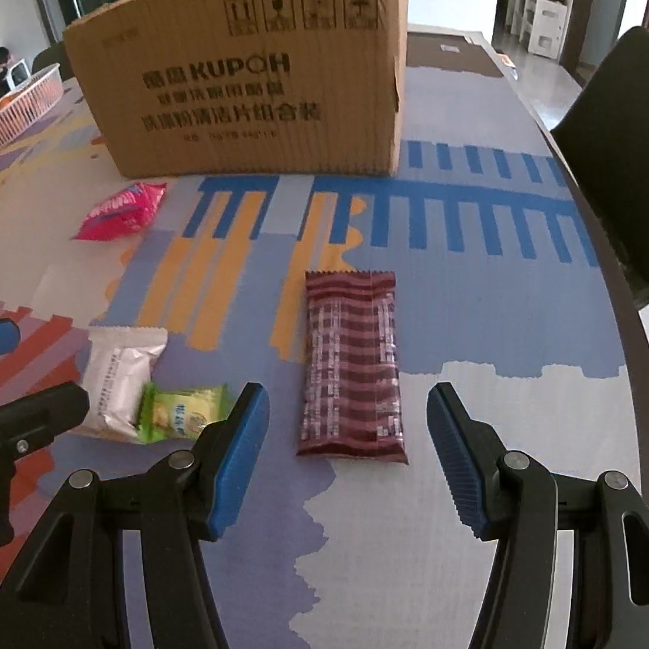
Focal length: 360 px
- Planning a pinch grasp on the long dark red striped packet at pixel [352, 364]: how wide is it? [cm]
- 4.0 cm
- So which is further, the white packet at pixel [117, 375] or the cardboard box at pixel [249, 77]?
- the cardboard box
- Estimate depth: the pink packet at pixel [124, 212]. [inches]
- 7.3 in
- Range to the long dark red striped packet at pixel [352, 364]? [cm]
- 15.7 cm
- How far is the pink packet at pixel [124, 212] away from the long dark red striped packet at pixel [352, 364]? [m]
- 0.163 m
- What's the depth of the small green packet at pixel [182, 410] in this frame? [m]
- 0.140 m
